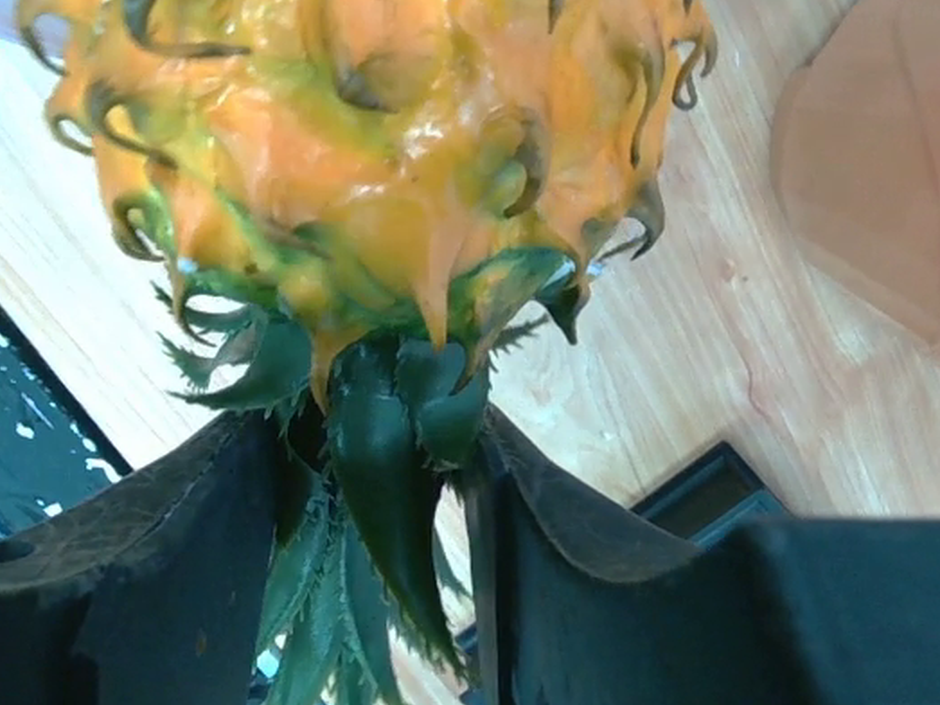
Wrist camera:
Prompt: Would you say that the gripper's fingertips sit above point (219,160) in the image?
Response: no

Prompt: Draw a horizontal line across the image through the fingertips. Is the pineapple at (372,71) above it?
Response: yes

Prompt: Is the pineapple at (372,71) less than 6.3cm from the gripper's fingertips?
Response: no

